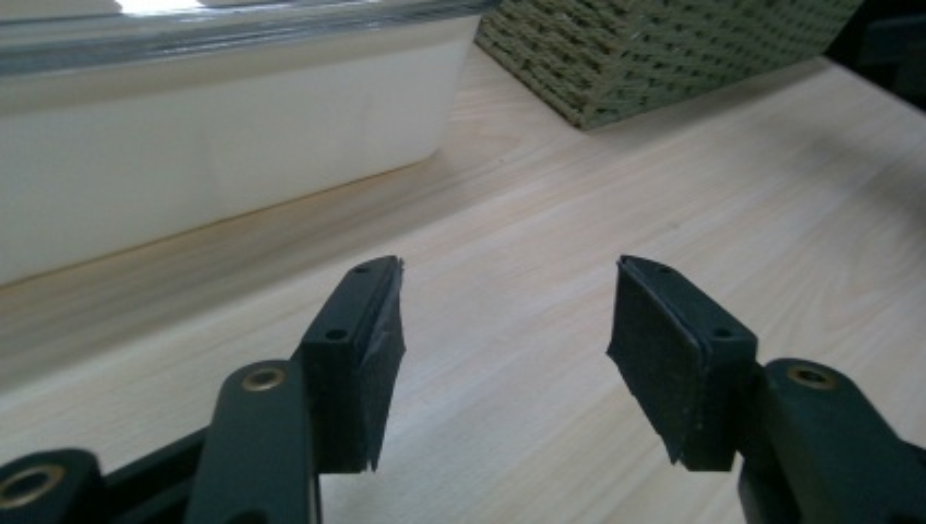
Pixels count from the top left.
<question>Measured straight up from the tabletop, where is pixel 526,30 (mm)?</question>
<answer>It's 27 mm up.</answer>
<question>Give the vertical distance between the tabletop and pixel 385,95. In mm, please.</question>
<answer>It's 45 mm up.</answer>
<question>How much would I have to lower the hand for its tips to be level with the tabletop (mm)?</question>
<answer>The tips are 58 mm up.</answer>
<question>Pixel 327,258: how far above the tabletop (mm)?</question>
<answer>It's 0 mm up.</answer>
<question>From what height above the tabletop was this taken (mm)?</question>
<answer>The camera is at 146 mm.</answer>
